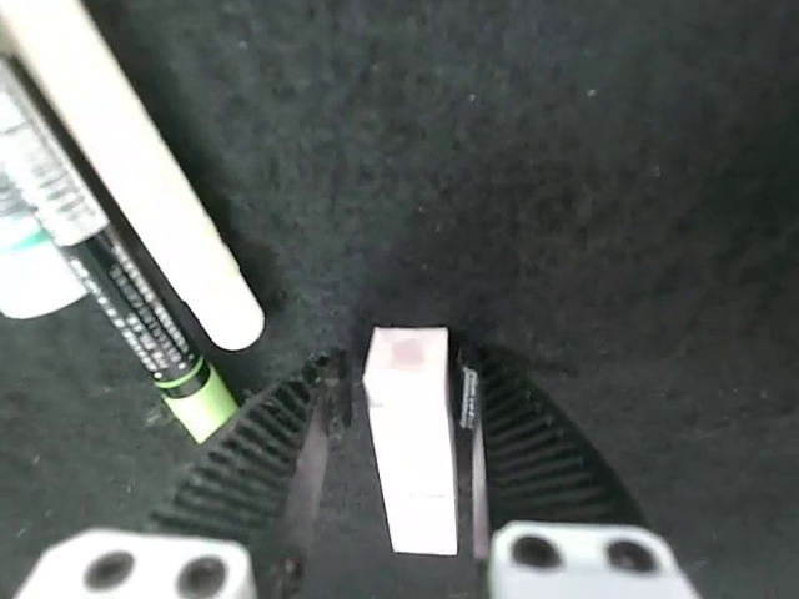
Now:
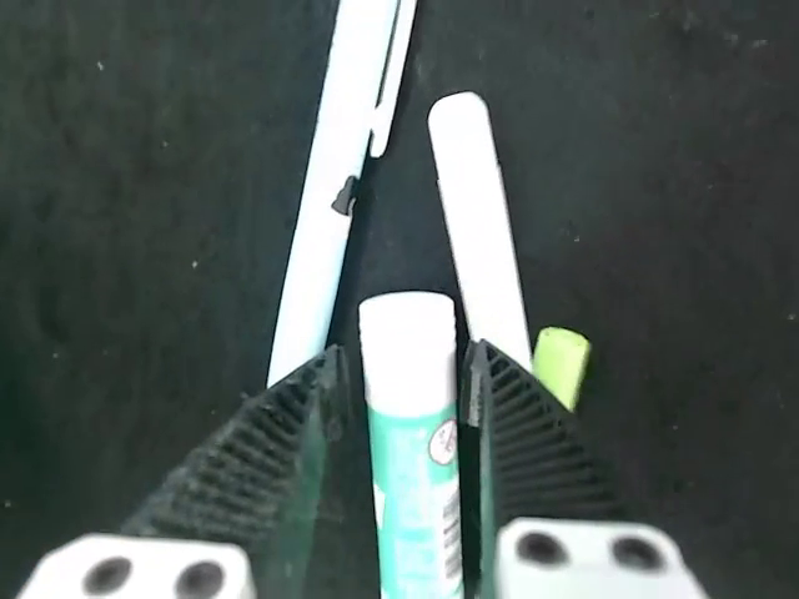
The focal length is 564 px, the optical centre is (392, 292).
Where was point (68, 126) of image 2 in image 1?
out of view
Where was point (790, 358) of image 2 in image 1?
out of view
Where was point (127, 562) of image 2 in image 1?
on the gripper
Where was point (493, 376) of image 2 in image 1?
on the gripper
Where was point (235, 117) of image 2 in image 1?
out of view
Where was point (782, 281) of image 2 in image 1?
out of view
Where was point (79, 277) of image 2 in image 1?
out of view
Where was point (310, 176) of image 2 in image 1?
out of view
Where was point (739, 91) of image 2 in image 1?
out of view
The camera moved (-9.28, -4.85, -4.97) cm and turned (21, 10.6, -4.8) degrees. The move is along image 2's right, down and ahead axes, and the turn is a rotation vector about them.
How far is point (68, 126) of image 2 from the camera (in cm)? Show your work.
Same point in image 1: out of view, so can't triangulate
Depth ~ 12.8 cm
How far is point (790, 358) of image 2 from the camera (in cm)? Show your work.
Same point in image 1: out of view, so can't triangulate
Depth ~ 13.6 cm
